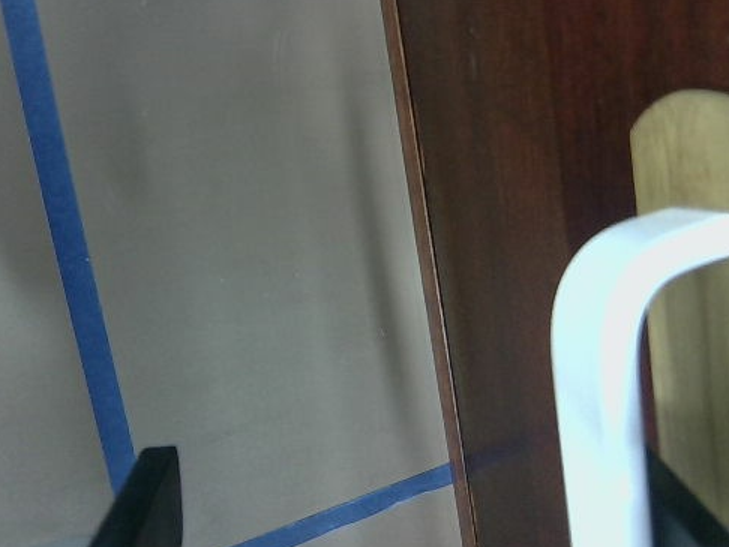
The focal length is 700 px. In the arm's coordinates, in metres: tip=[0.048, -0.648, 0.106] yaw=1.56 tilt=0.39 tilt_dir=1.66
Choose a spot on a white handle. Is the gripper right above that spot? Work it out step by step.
White handle: pixel (617, 273)
Where the gripper would land: (259, 346)
Gap right in the picture ≈ 0.025 m
Gap up in the picture ≈ 0.047 m
Picture right, in the arm's axes = (cos(yaw), sin(yaw)) = (cos(1.56), sin(1.56)) = (0.011, 1.000)
Picture up, in the arm's axes = (-sin(yaw), cos(yaw)) = (-1.000, 0.011)
Move = gap right · picture right + gap up · picture up = 0.025 · (0.011, 1.000) + 0.047 · (-1.000, 0.011) = (-0.047, 0.026) m
Target = tip + move = (0.048, -0.648) + (-0.047, 0.026) = (0.001, -0.622) m
Distance to move = √((-0.047)² + 0.026²) = 0.054 m
Lined up (within 0.02 m)? 0.054 ≥ 0.02, so no
